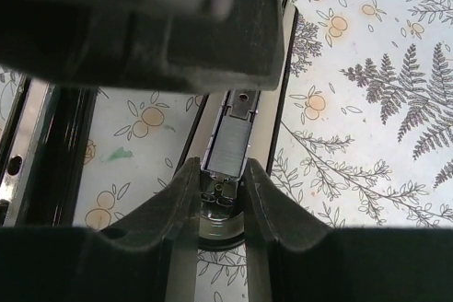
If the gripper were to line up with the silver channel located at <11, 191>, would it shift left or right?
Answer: Left, as far as I can tell.
